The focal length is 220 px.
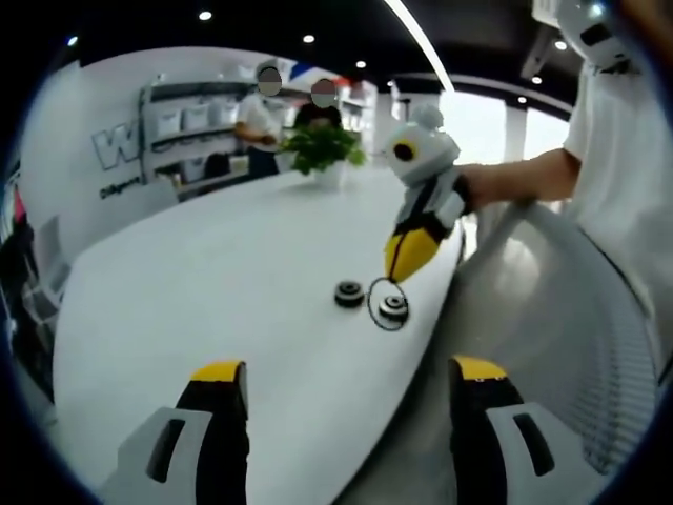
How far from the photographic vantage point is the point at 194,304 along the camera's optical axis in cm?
29.4

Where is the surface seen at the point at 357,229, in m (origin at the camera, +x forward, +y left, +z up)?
(0.551, -0.033, 0.072)

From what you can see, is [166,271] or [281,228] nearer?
[166,271]

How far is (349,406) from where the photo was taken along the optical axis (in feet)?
0.59

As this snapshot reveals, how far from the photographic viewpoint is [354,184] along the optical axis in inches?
41.43

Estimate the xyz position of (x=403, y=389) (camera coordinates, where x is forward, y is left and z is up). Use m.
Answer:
(0.195, -0.061, -0.134)

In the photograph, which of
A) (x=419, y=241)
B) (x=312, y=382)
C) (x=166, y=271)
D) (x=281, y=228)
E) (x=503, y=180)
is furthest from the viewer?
(x=281, y=228)

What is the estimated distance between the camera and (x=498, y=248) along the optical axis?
0.934ft

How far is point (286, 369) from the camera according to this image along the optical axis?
0.709ft

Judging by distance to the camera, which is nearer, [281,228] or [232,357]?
[232,357]

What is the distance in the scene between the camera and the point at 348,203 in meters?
0.76

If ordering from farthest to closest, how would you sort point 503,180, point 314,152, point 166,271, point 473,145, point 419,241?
point 473,145
point 314,152
point 166,271
point 503,180
point 419,241

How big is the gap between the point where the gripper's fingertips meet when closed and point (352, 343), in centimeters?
14.3

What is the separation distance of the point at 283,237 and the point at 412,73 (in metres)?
5.11

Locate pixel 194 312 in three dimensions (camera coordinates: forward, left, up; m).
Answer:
(0.278, 0.227, -0.082)

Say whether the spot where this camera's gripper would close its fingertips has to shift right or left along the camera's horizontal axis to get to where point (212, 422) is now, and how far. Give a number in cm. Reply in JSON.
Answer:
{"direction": "left", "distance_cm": 4.9}

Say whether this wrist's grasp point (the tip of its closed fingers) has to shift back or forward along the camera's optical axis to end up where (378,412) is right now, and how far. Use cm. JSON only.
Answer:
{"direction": "forward", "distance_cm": 5.8}

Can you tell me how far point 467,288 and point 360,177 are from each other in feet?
3.56

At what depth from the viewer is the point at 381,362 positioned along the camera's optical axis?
227 mm

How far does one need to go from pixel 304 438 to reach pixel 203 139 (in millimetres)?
2955

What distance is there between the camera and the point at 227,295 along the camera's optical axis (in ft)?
1.05

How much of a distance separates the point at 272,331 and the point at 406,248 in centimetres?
19.2

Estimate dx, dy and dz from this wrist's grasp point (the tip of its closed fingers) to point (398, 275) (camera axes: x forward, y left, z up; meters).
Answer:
(0.067, -0.042, 0.045)

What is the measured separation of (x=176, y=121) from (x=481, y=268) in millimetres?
2358

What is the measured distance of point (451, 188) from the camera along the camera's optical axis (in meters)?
0.18

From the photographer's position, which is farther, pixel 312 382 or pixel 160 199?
pixel 160 199

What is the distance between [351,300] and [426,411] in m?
0.17
